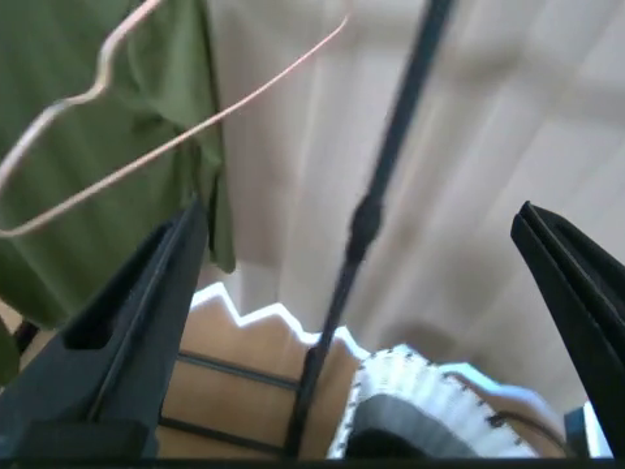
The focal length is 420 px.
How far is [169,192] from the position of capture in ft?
2.65

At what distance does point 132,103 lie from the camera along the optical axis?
0.66 m

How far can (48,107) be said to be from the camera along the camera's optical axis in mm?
584

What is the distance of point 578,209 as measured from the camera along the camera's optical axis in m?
0.68

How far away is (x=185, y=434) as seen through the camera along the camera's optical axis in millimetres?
1026

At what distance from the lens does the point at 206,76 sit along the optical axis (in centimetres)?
63.2

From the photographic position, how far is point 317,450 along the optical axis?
1044 mm

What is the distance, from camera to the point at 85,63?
58.9cm

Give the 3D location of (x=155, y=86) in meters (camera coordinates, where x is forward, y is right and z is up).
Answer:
(0.630, -0.229, 0.217)

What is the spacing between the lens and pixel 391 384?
80.5 cm

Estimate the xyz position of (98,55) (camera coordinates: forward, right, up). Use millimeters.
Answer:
(586, -291, 244)
